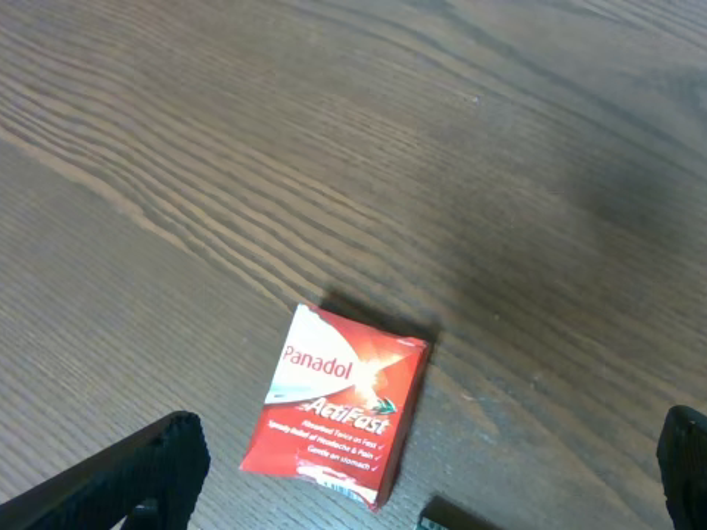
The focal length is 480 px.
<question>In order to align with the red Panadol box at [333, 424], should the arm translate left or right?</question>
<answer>left</answer>
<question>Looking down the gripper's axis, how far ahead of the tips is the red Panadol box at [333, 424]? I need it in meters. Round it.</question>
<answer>0.10</answer>
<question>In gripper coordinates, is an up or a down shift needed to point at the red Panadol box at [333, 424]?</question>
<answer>down</answer>
